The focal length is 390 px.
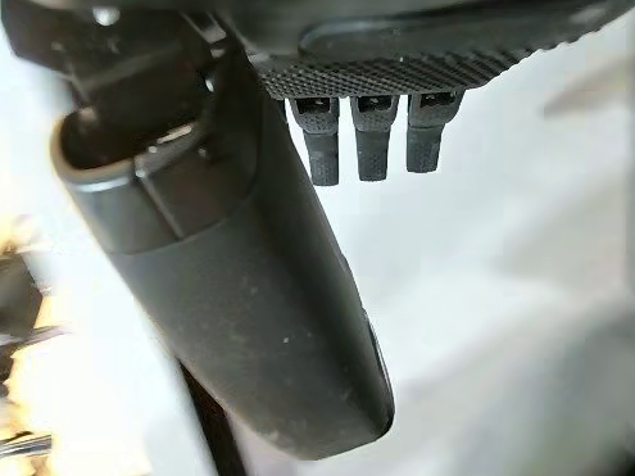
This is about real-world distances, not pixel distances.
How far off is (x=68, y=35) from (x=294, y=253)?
0.041 meters

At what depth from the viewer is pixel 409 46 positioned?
2.41 inches

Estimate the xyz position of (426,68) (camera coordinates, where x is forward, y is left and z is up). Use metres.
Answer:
(0.071, -0.020, 0.031)

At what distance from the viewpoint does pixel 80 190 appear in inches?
2.12

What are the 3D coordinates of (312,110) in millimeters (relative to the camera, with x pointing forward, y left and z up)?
(128, 1, 41)

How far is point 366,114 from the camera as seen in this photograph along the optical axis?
13.4 centimetres

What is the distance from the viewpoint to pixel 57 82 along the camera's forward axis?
206 millimetres

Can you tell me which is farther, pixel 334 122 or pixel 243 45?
pixel 334 122

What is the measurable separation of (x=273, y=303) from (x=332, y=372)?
0.072 ft

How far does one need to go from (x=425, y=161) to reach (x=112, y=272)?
0.598 feet

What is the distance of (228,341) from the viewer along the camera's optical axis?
0.068m

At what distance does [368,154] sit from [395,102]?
0.036 m

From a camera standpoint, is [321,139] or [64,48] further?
[321,139]

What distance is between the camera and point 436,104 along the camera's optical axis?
0.129m

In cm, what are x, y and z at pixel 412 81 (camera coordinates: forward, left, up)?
(7.8, -1.9, 3.1)

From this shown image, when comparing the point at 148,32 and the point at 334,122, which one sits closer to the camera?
the point at 148,32

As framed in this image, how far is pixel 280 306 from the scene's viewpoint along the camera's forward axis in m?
0.066

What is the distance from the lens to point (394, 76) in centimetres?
7.5

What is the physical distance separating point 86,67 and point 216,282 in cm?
3.3

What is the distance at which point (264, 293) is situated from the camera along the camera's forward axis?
0.209 feet
